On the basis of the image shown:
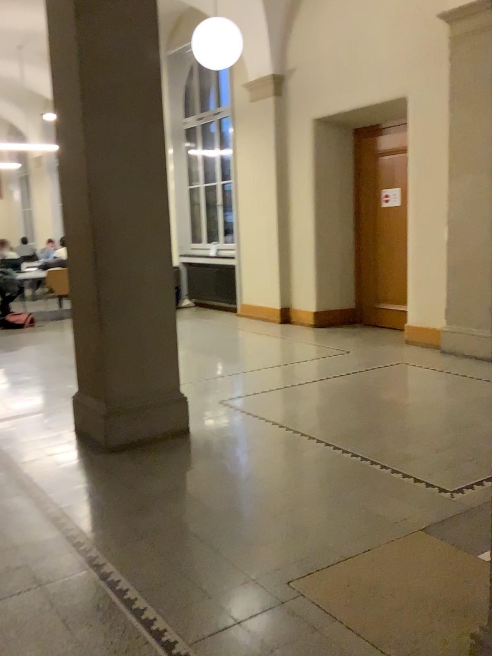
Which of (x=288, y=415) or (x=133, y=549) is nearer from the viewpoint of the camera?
(x=133, y=549)

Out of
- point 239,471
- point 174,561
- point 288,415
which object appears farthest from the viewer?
point 288,415

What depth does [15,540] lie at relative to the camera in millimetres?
3064

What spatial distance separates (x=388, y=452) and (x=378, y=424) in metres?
0.54

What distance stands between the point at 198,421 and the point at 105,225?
158cm

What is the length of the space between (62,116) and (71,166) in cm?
35

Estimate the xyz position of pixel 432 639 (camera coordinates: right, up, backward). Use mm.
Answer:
(621, -1040, -2220)

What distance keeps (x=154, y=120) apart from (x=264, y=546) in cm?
265

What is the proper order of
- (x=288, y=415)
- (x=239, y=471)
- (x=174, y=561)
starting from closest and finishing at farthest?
(x=174, y=561)
(x=239, y=471)
(x=288, y=415)

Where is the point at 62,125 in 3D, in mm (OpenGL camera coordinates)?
(-1189, 1302, -4242)

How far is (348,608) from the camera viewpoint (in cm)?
241

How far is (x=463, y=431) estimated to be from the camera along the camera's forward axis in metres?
4.22

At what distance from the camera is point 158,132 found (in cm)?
417

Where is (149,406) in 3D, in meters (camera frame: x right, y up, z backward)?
(-0.64, -0.51, -4.34)

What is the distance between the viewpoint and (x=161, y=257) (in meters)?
4.31

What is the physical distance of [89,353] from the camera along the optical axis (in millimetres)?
4132

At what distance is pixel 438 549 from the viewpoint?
111 inches

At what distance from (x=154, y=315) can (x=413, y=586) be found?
243cm

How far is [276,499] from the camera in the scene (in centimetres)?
338

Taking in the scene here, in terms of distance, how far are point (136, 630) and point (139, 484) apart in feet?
4.40

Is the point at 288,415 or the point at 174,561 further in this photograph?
the point at 288,415

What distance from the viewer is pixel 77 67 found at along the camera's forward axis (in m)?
4.00
